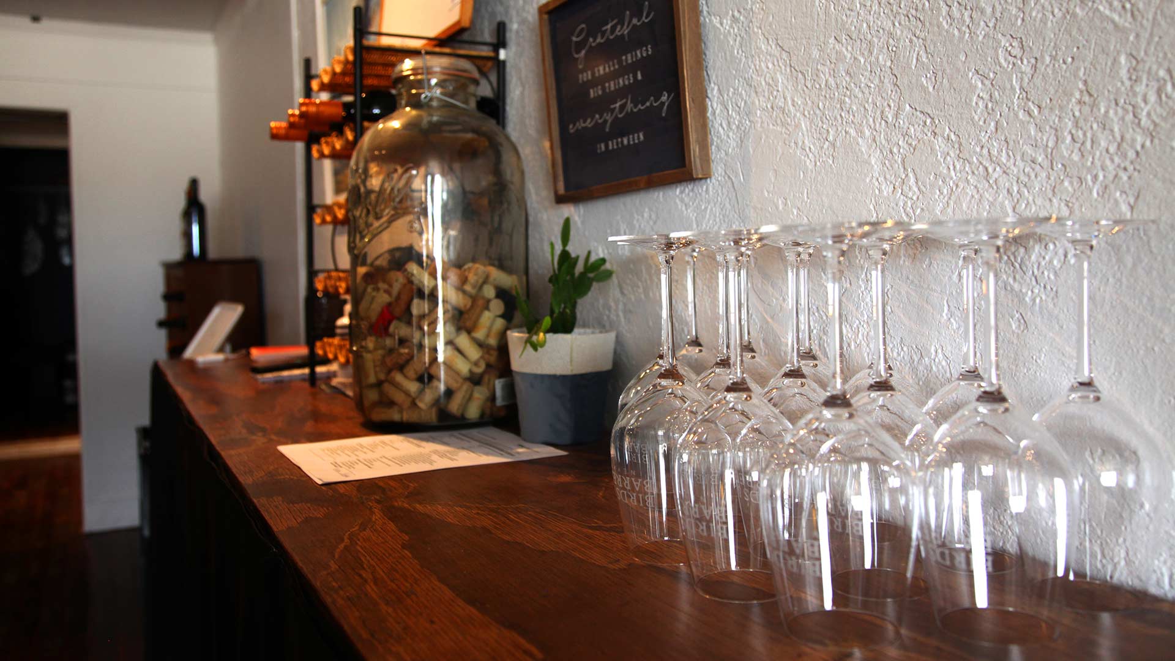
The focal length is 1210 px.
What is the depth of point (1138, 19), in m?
0.763
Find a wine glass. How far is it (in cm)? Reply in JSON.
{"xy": [995, 493], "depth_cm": 71.2}
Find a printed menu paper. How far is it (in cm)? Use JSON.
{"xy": [409, 453], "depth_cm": 115.3}
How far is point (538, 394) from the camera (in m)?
1.176
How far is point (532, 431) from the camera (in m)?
1.195
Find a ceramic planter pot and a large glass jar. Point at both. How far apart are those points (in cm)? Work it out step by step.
Ceramic planter pot: pixel (563, 385), depth ≈ 116.2 cm
Large glass jar: pixel (435, 253), depth ≈ 124.1 cm
Gap in the image plane ≈ 18.7 cm
Depth gap = 124.1 − 116.2 = 7.9 cm
Straight-line distance = √(gap in the image plane² + depth gap²) = √(18.7² + 7.9²) = 20.3 cm
